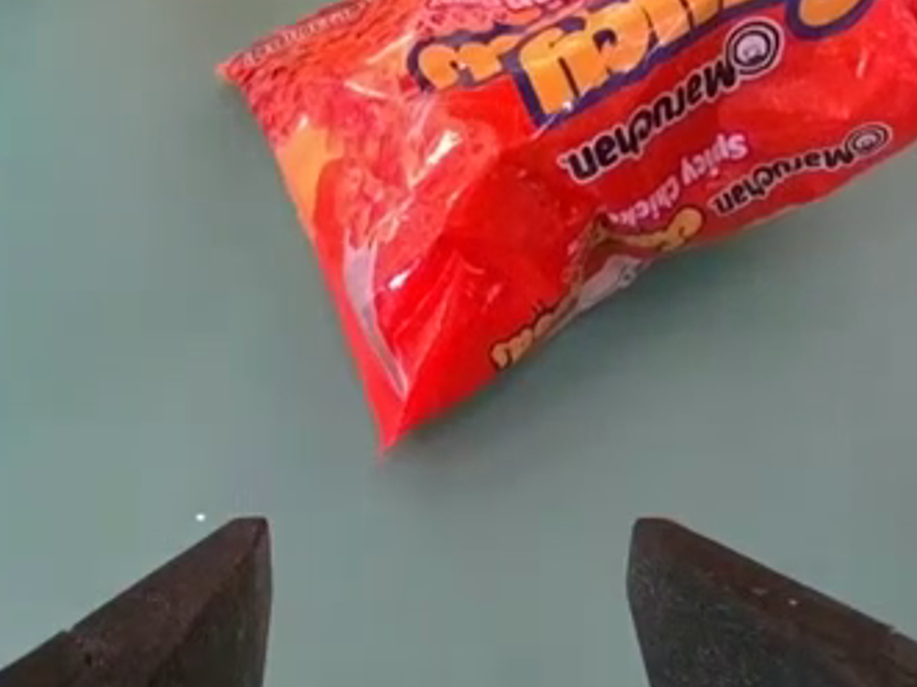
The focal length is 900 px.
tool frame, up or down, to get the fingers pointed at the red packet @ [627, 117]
It's up in the gripper's frame.
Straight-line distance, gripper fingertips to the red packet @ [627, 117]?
Close to 9.6 cm.
